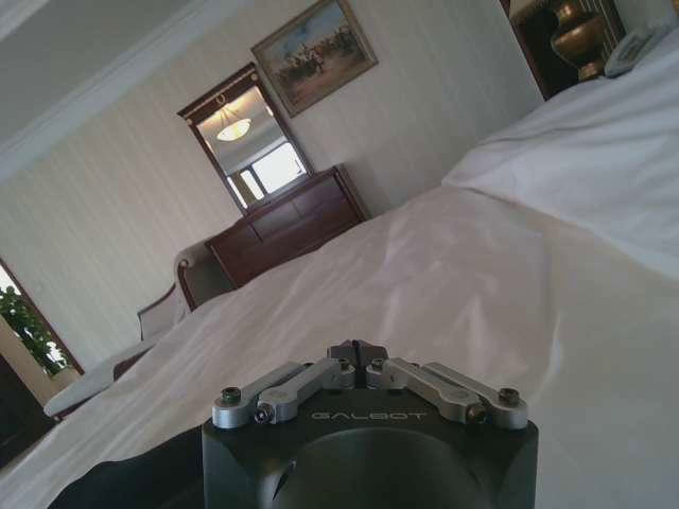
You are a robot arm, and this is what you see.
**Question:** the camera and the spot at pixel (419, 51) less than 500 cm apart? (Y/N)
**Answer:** Y

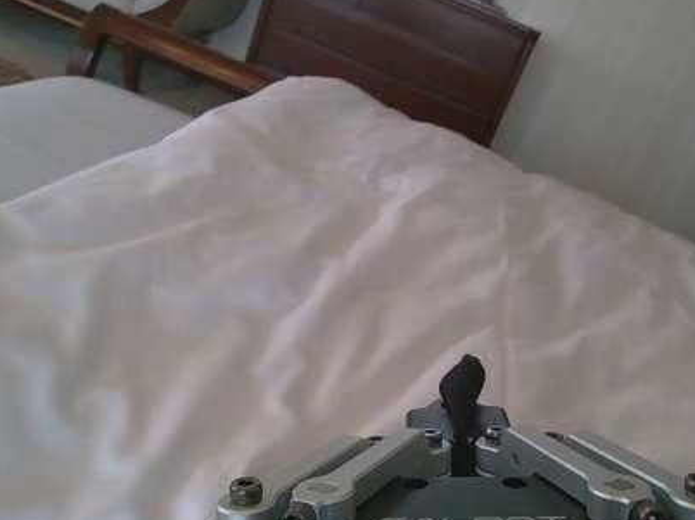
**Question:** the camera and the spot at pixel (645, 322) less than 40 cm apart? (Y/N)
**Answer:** N

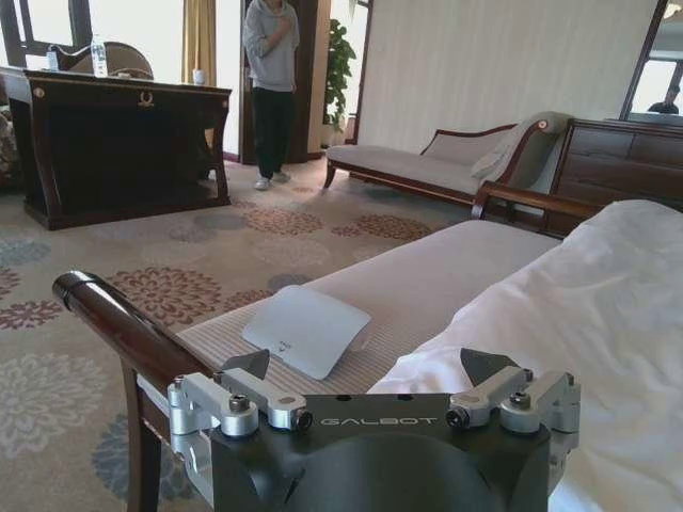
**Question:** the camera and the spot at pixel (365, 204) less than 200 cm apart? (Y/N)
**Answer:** N

